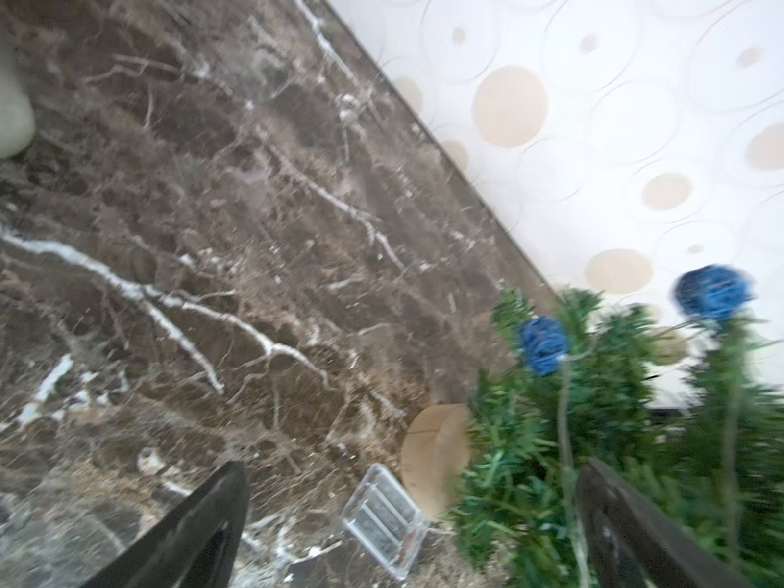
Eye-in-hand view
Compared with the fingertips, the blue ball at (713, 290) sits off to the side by 14.3 cm right.
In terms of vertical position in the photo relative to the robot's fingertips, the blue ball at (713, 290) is further up.
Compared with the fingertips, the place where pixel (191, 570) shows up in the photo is lower.
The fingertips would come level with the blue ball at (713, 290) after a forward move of 7.6 cm.
